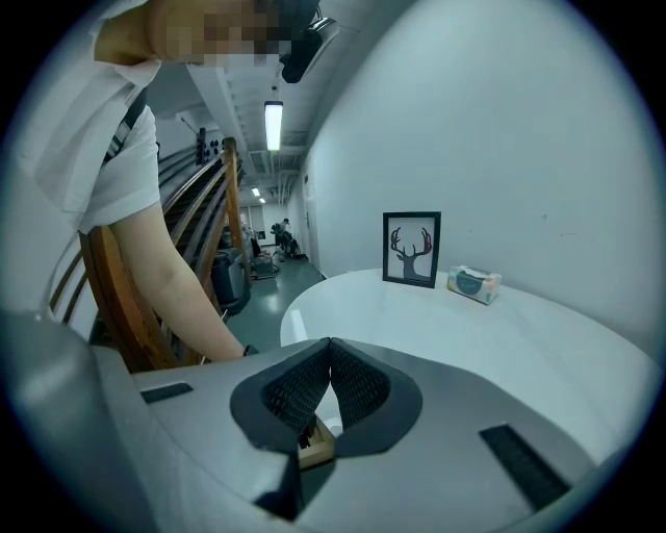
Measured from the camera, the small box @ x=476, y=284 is 11.4 in away.
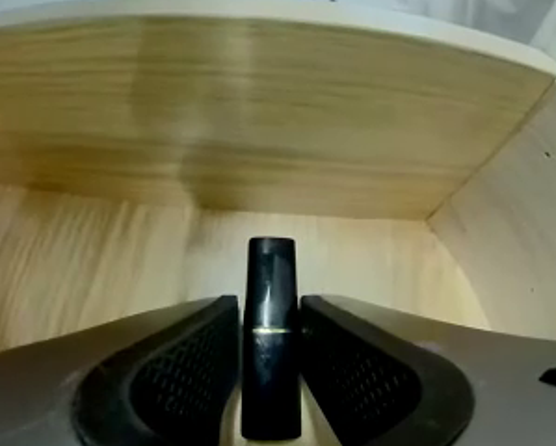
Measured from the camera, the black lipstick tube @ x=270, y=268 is 4.3 in away.
